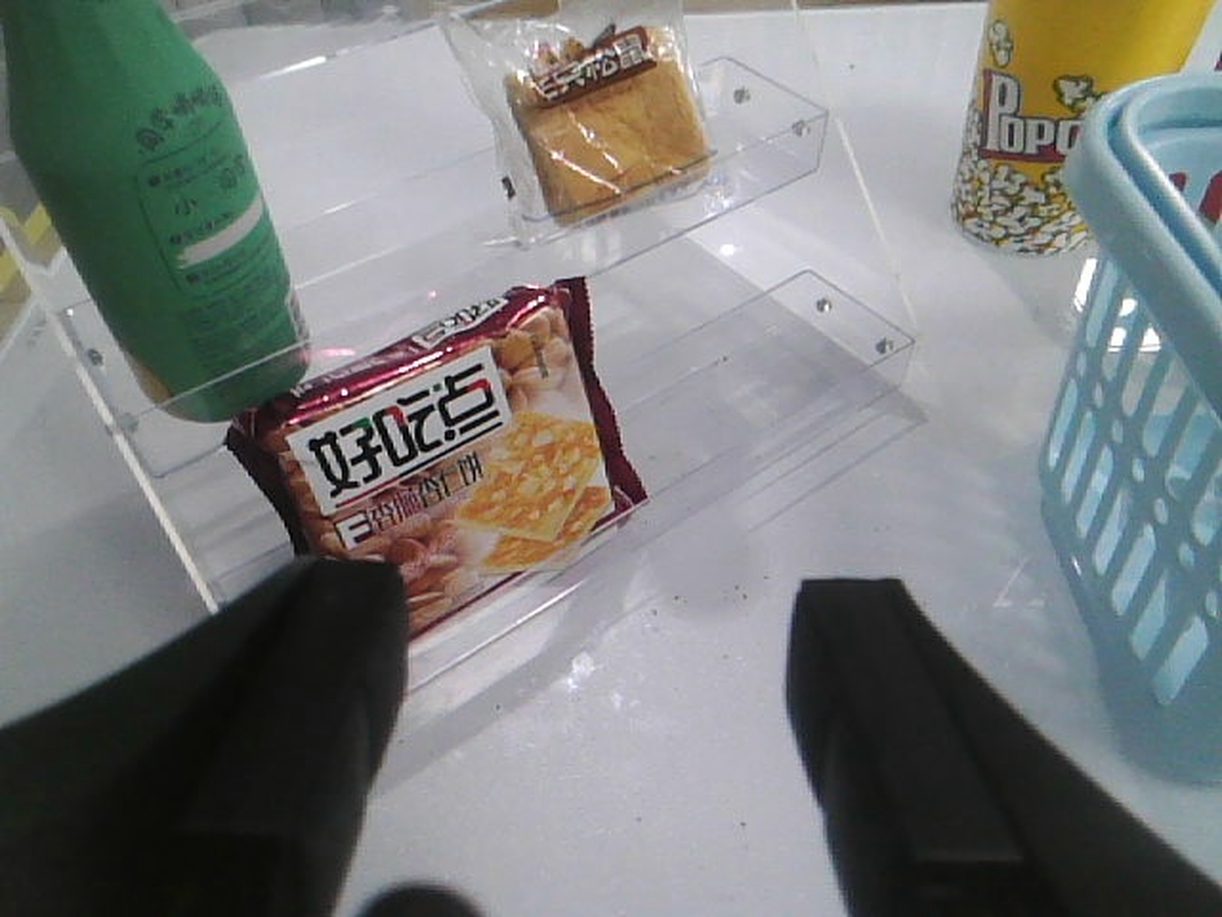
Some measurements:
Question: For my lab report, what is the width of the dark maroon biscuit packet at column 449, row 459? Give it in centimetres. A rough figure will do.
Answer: 14

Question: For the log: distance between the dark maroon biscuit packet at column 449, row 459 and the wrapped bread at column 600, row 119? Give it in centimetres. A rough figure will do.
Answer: 16

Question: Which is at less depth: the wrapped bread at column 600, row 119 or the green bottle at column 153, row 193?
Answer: green bottle

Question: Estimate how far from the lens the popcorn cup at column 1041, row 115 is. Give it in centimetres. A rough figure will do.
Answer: 51

